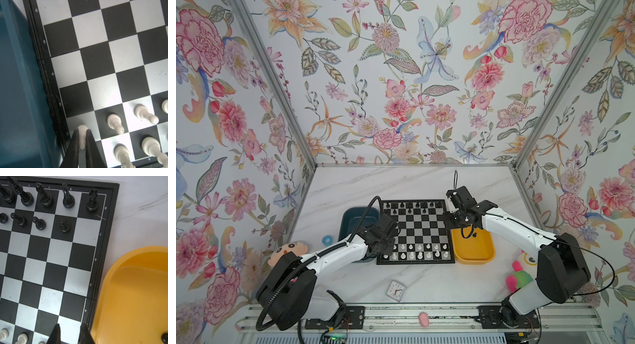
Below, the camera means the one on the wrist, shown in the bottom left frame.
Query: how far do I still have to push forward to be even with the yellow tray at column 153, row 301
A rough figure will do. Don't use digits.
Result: two inches
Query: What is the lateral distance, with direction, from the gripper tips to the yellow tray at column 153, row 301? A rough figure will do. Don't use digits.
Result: right: five inches
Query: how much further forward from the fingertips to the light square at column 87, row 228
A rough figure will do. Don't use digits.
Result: four inches
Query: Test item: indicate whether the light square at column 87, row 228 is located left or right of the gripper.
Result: right
